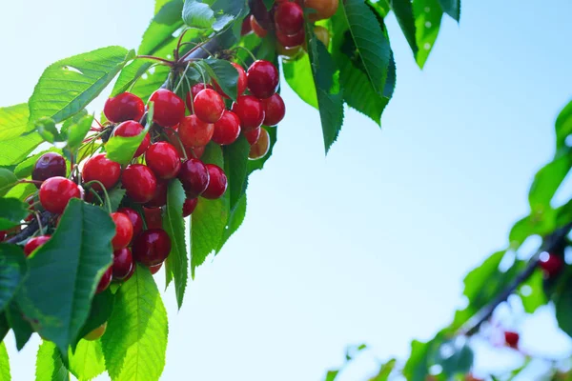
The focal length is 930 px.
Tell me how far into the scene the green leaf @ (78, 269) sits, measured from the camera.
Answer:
40.8 centimeters
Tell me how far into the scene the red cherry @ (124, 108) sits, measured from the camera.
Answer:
53.4 centimeters
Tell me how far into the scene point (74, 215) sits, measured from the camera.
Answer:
43.6 centimeters
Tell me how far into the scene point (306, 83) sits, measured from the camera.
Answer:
70.9 centimeters
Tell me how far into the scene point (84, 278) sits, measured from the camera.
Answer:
40.4 centimeters
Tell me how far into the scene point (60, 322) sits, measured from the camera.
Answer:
38.8 centimeters
